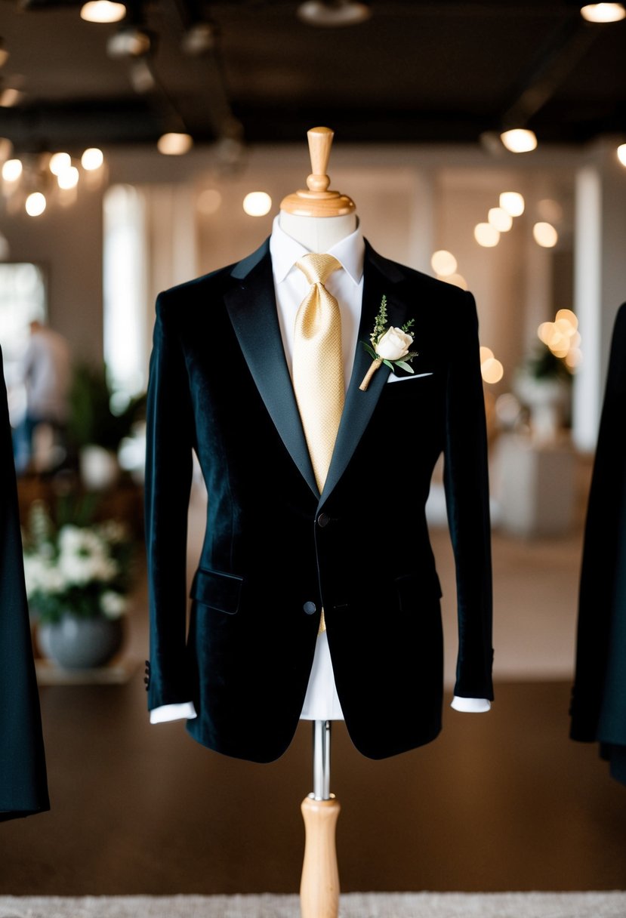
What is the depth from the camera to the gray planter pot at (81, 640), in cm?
410.9
